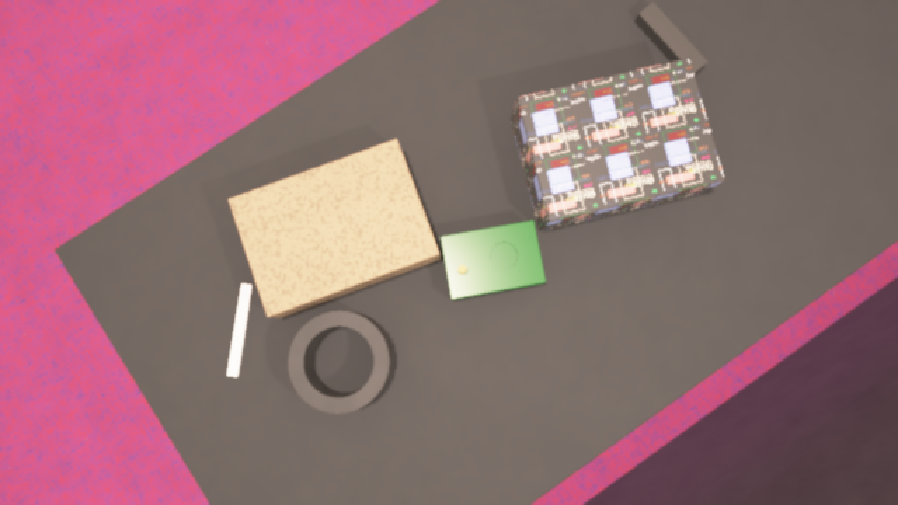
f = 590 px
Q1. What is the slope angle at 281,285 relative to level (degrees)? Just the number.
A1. 0

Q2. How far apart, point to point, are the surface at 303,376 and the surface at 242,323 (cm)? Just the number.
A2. 11

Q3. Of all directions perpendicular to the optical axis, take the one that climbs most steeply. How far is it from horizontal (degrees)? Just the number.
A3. 6

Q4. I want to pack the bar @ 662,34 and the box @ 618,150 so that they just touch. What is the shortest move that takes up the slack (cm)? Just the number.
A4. 2

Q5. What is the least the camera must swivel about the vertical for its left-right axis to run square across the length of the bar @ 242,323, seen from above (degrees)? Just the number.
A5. 8

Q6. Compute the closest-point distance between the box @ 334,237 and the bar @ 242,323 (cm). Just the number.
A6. 2

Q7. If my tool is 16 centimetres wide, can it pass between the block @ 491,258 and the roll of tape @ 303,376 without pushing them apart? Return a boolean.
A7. false

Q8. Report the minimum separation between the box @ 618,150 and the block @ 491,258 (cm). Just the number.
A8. 1

